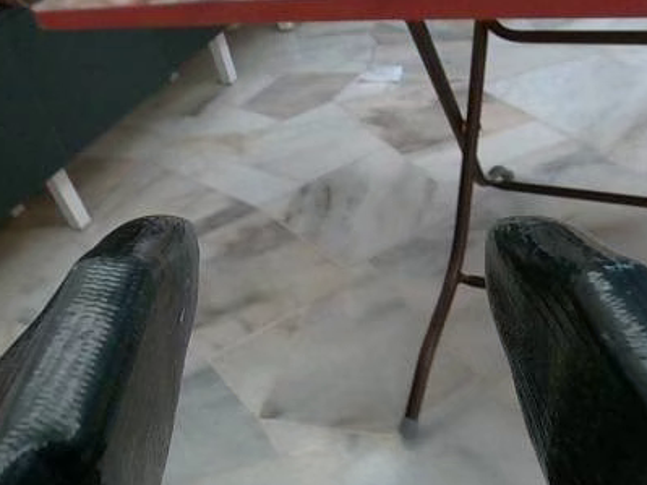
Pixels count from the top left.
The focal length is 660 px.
(1) Tell me if point [346, 399] is nearer to the camera than 800 millimetres.
Solution: no
(2) Tell me if point [125, 13] is nearer to the camera than 200 millimetres.
Solution: no
(3) Tell me if point [331, 223] is nearer to the camera than 600 millimetres.
Solution: no
(4) Tell me if point [101, 287] is nearer to the camera than 30 millimetres.
Solution: no
